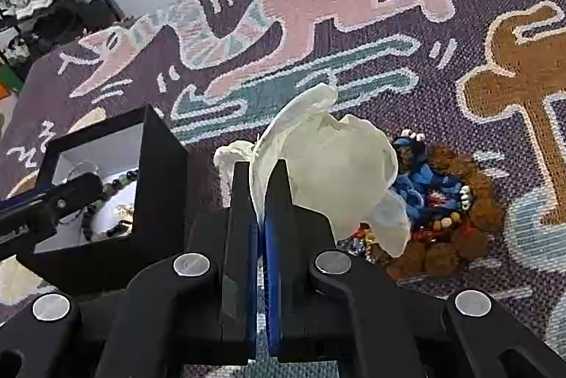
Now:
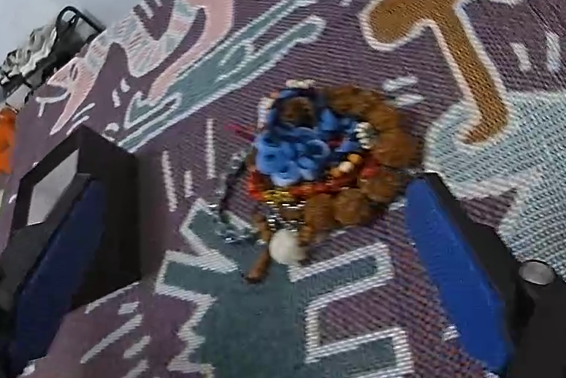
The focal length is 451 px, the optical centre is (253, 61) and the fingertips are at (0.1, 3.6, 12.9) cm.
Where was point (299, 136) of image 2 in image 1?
[401, 183]
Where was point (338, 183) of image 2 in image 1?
[434, 235]
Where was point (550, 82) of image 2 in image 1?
out of view
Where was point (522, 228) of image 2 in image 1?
out of view
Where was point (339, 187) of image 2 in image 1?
[433, 239]
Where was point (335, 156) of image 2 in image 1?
[438, 211]
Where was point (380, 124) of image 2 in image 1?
[476, 190]
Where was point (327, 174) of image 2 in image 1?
[428, 225]
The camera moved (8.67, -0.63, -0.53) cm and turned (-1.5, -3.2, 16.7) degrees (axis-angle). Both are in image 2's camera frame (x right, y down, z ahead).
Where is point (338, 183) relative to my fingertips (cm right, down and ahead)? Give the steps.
In image 1: (434, 235)
Lens distortion: too large to triangulate
Estimated depth: about 21.4 cm
Right of the camera: about 4.2 cm
Down from the camera: about 6.0 cm
Offset = (right, down, depth) - fingertips = (4.2, 6.0, 21.4) - (0.1, 3.6, 12.9) = (4.1, 2.4, 8.5) cm
Between the fingers? no
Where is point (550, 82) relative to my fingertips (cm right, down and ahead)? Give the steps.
In image 1: out of view, so can't triangulate
Estimated depth: about 18.3 cm
Right of the camera: about 14.3 cm
Down from the camera: about 1.0 cm
Offset = (right, down, depth) - fingertips = (14.3, 1.0, 18.3) - (0.1, 3.6, 12.9) = (14.2, -2.6, 5.4) cm
Between the fingers? no
